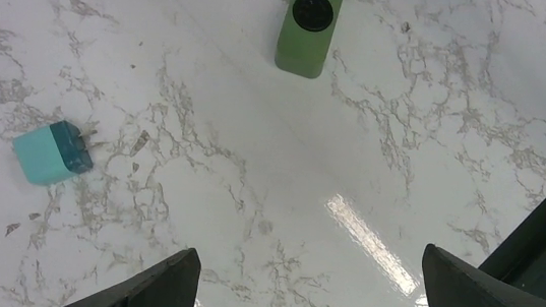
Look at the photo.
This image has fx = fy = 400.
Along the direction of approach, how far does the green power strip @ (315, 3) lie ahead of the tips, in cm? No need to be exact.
29 centimeters
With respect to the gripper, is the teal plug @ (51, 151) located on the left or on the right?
left
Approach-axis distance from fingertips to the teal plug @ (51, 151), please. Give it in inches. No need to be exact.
6 inches
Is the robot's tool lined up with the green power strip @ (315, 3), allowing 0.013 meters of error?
no
